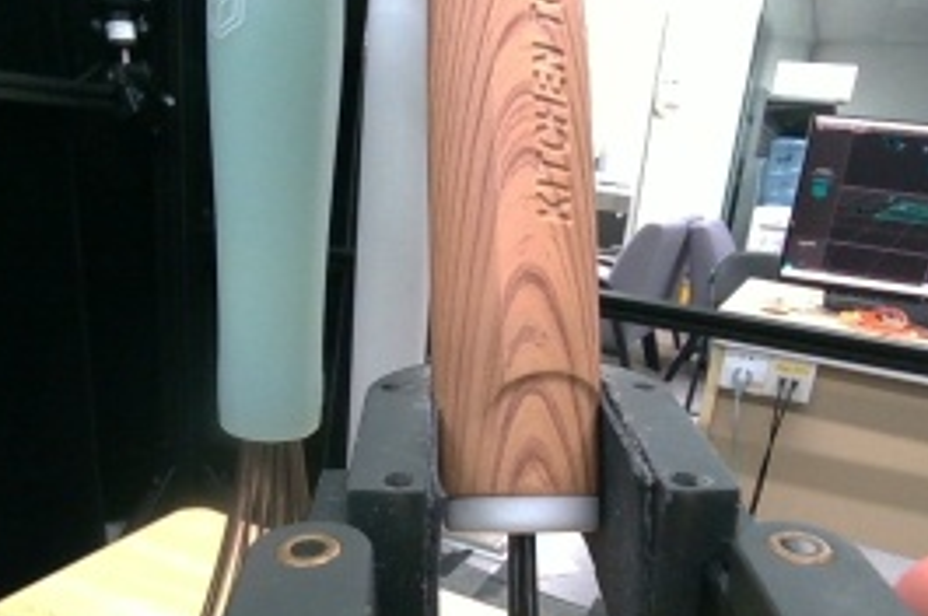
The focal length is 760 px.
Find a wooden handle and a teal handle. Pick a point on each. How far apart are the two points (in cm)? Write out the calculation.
Wooden handle: pixel (513, 253), depth: about 9.9 cm
Teal handle: pixel (271, 201), depth: about 14.2 cm
Difference in the image plane: about 4.6 cm
Depth difference = 14.2 - 9.9 = 4.3 cm
Distance = sqrt(difference in the image plane^2 + depth difference^2) = sqrt(4.6^2 + 4.3^2) = 6.3 cm
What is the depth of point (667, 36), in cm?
445.7
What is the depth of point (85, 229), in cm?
131.2
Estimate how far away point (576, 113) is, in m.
0.110
